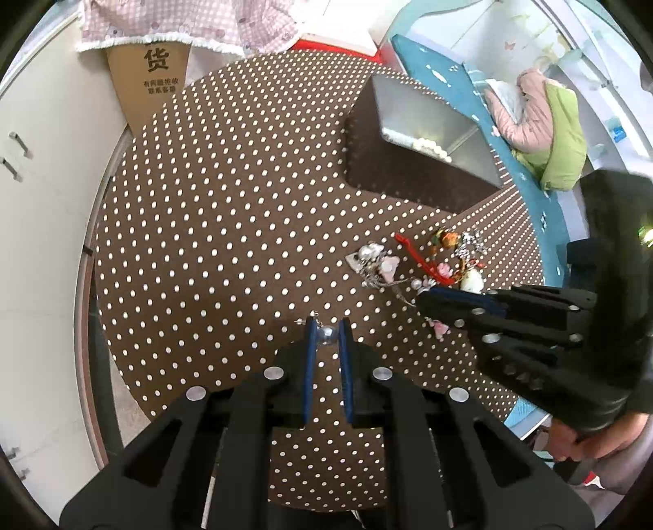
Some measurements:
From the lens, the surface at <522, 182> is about 80.6 cm away.
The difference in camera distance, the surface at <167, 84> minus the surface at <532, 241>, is 27.3 cm.
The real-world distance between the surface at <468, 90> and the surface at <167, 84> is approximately 132.7 cm.
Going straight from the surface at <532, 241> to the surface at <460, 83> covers 114.0 cm.
